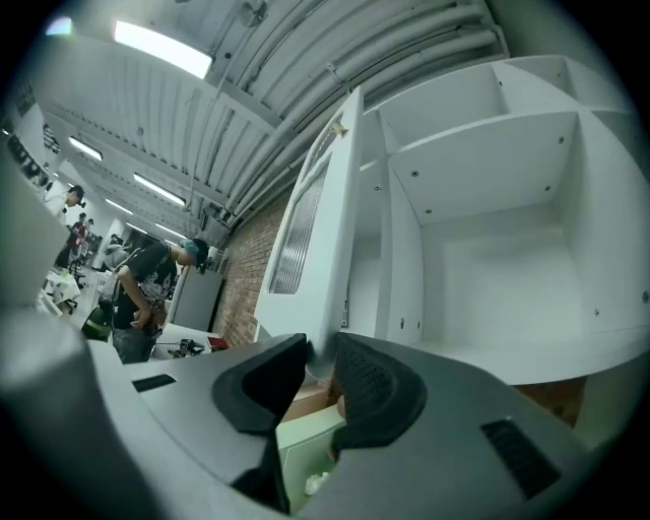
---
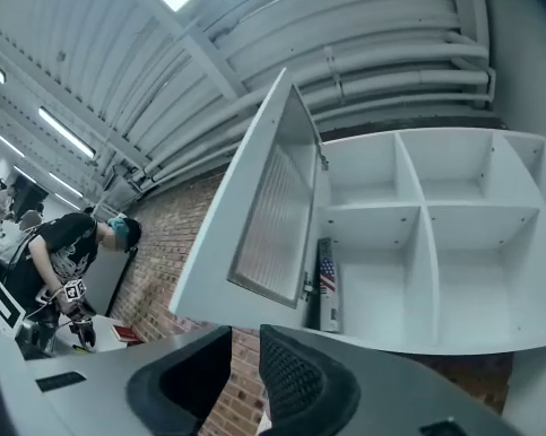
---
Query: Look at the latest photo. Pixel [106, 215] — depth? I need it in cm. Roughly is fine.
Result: 172
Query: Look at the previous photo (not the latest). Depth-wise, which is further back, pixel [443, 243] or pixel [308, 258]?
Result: pixel [443, 243]
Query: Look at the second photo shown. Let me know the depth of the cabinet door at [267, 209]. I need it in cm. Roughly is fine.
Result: 26
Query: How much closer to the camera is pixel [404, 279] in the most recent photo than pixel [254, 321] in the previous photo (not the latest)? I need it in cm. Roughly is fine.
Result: 51
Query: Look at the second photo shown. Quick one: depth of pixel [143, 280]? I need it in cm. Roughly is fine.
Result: 124
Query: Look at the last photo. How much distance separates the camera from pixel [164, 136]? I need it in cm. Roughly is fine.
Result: 189
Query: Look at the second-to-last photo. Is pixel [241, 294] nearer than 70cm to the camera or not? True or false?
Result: false
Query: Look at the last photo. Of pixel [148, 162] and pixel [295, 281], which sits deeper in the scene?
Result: pixel [148, 162]
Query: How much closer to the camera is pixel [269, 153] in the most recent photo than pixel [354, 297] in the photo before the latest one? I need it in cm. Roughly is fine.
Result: 18
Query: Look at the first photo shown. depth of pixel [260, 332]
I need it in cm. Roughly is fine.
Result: 32
